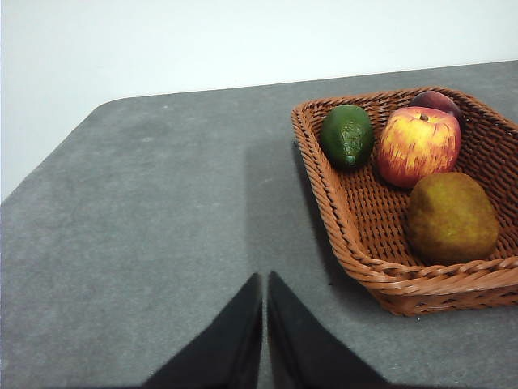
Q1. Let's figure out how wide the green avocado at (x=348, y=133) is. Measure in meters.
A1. 0.05

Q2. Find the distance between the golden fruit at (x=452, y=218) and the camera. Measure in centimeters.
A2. 25

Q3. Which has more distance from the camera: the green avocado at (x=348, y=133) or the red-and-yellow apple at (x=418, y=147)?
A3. green avocado

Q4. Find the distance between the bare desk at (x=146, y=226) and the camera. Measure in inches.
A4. 14

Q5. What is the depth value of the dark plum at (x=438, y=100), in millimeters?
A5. 369

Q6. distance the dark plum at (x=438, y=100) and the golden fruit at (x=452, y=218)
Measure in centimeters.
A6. 17

